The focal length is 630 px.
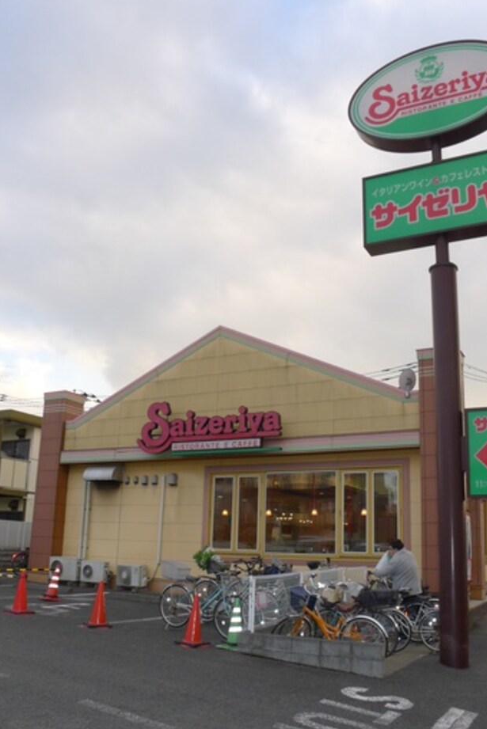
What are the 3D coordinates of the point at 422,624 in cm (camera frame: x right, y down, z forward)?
(305, 443, 1041)

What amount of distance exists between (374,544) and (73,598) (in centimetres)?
772

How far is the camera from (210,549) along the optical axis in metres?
15.7

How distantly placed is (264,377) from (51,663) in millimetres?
10413

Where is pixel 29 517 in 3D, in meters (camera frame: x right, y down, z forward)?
(-10.59, 7.62, 31.48)

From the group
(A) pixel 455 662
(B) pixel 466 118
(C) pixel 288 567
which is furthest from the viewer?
(C) pixel 288 567

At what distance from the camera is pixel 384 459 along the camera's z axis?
15.4 meters

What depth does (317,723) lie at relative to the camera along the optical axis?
6.03 meters

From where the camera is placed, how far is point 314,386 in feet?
54.3

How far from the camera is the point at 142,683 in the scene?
727cm

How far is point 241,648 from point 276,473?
7.93m

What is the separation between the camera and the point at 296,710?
6.43 metres

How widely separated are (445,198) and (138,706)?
849cm

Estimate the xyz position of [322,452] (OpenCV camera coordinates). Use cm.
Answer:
(203, 227, 1607)

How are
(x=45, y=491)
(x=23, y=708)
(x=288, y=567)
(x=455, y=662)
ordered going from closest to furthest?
(x=23, y=708) → (x=455, y=662) → (x=288, y=567) → (x=45, y=491)

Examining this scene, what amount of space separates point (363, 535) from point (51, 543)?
10.1 metres

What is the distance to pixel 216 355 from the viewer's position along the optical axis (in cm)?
1842

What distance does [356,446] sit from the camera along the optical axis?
15479 millimetres

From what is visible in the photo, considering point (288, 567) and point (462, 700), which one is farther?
point (288, 567)

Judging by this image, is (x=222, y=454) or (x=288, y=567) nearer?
(x=288, y=567)

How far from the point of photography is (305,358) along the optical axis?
16.9 m

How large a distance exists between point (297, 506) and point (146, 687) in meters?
9.82

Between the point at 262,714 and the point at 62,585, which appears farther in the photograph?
the point at 62,585
